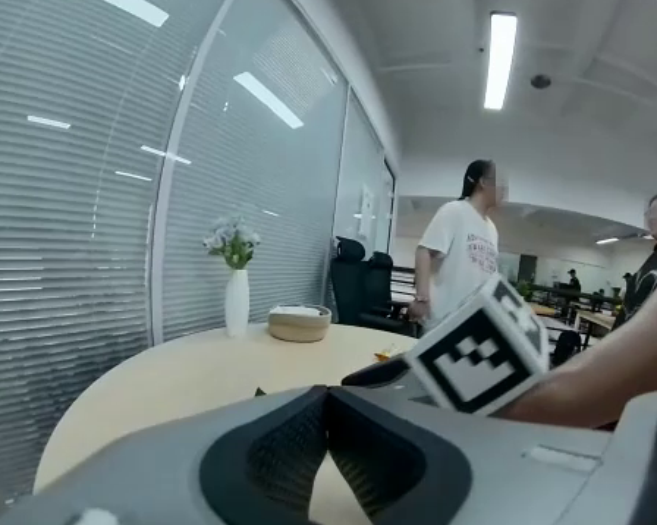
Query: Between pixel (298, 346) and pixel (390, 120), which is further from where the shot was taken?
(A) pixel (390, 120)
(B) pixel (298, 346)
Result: A
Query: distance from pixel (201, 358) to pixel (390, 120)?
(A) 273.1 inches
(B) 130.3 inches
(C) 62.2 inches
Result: B
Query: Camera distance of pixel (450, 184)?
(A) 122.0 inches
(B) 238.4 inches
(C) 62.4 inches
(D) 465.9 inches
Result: A
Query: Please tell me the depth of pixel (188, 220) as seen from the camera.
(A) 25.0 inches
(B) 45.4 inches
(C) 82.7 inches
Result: A
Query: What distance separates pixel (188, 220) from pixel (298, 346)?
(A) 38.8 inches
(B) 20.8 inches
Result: B
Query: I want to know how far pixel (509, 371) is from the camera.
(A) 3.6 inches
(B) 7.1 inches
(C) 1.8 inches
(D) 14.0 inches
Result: A
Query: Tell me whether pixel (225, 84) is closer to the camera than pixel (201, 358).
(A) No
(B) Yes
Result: A
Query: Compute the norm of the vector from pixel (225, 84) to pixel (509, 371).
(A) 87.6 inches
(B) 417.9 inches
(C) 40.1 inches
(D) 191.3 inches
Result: C
